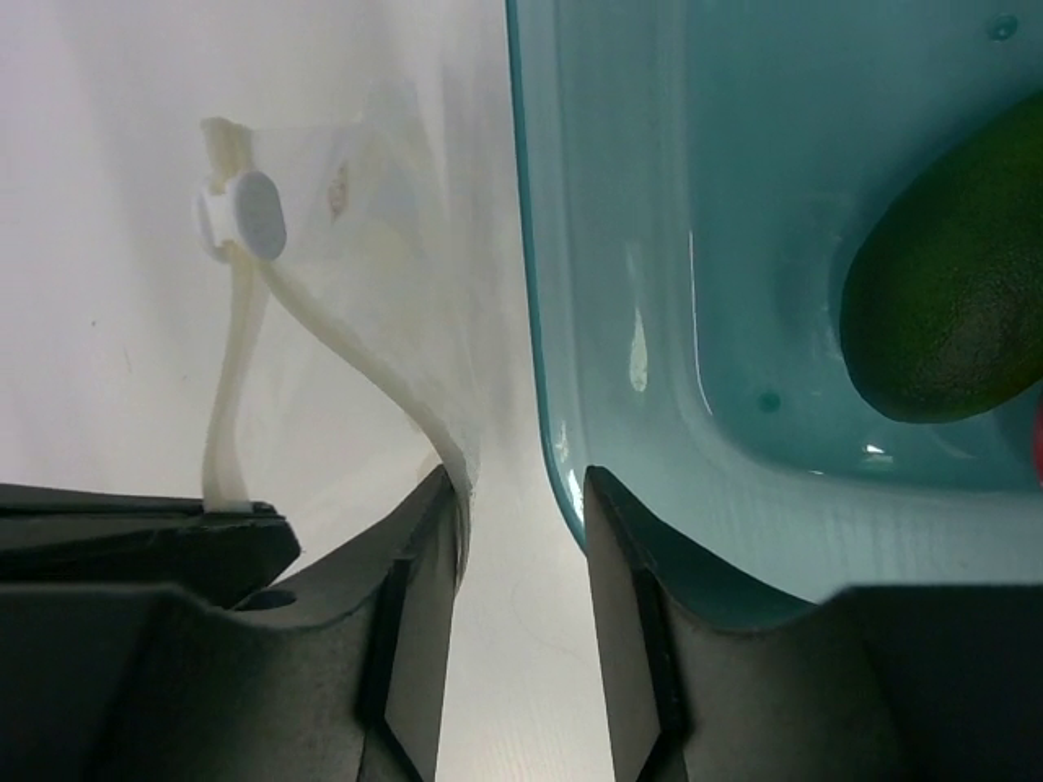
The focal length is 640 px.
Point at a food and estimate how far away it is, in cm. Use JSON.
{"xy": [954, 300], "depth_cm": 16.4}
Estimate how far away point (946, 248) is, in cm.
16.5
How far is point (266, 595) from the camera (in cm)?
7.5
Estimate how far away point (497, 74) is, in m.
0.251
